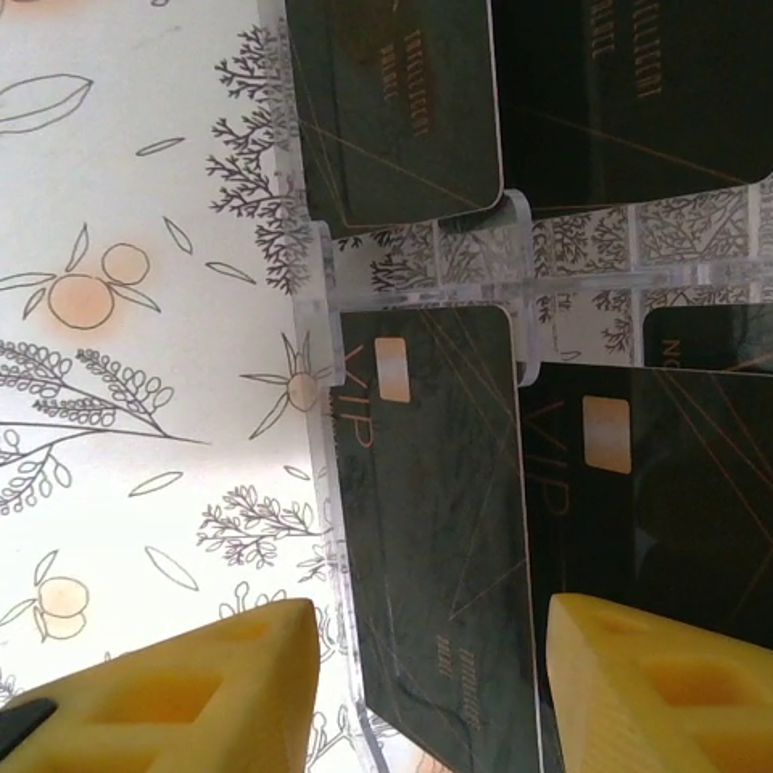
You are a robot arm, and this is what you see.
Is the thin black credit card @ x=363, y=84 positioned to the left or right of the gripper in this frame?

The answer is left.

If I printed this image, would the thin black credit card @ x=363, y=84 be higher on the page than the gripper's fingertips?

Yes.

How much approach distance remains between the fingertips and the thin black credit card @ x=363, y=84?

46 mm along the approach axis.

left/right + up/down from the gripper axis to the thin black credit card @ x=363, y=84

You'd move 11 mm to the left and 73 mm up.

